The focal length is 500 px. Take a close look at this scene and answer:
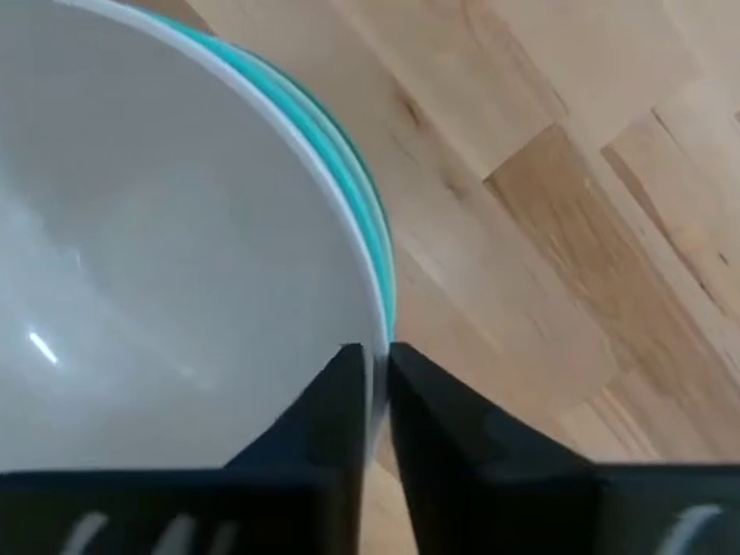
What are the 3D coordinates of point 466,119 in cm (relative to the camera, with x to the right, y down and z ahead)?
(4.1, -6.8, 21.8)

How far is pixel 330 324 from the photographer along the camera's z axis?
13.9cm

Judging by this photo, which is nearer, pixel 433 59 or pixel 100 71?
pixel 100 71

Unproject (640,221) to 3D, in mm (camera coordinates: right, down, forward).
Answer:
(119, -25, 231)

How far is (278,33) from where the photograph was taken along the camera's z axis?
0.683ft

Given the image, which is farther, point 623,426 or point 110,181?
point 623,426

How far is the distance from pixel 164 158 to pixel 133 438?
0.087 m

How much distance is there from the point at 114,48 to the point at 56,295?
0.082 m

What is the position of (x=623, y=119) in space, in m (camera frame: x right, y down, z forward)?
(0.105, -0.066, 0.217)

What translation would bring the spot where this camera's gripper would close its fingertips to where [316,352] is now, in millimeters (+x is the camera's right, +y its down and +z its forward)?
(-18, 3, 34)

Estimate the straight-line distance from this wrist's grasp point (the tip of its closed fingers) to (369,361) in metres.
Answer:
0.008

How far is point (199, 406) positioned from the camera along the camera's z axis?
0.156m

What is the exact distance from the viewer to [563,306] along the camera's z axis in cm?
24.6

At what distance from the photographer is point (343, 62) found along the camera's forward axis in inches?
8.34

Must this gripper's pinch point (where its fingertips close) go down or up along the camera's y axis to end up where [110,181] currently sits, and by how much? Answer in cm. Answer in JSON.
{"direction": "up", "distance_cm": 4.7}

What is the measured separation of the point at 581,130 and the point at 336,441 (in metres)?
0.199

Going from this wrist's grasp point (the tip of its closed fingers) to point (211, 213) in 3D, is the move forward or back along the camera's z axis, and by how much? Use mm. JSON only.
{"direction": "forward", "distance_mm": 36}

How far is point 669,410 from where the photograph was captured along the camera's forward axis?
26.3 centimetres

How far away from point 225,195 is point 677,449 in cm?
26.3

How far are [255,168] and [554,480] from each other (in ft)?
0.368

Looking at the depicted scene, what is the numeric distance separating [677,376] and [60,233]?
0.276m

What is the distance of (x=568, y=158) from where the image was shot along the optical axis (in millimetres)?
222

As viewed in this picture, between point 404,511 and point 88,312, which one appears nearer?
point 88,312

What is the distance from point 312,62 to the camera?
0.696ft

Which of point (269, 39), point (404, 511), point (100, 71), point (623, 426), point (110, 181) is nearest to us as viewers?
point (100, 71)

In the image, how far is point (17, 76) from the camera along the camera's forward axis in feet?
0.370

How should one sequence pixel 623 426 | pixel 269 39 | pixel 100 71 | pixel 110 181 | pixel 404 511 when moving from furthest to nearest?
pixel 404 511
pixel 623 426
pixel 269 39
pixel 110 181
pixel 100 71
